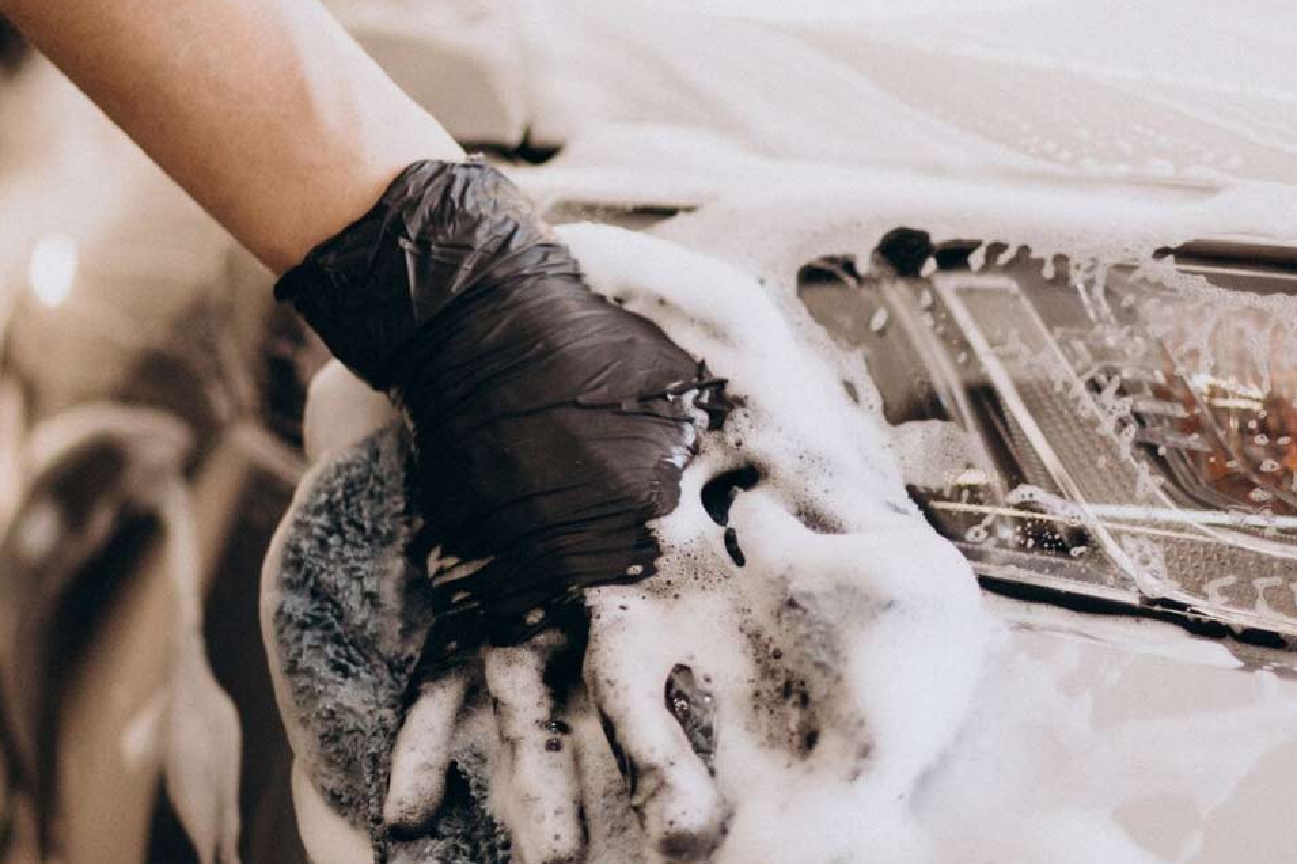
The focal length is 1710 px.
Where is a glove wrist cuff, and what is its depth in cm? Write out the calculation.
Location: (409, 262)
Edge pixels: (315, 332), (511, 184)
Apparent size = √((511 - 315)² + (332 - 184)²) = 246 px
Physical size ≈ 8.6 cm
Depth = focal length · physical size / apparent size = 1710 · 8.6 / 246 = 59.8 cm
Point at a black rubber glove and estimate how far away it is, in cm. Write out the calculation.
Location: (505, 397)
Edge pixels: (402, 173), (590, 586)
Apparent size = √((590 - 402)² + (586 - 173)²) = 454 px
Physical size ≈ 15.6 cm
Depth = focal length · physical size / apparent size = 1710 · 15.6 / 454 = 58.8 cm
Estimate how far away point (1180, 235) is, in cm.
56.5
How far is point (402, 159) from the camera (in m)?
0.615
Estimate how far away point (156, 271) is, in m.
0.642
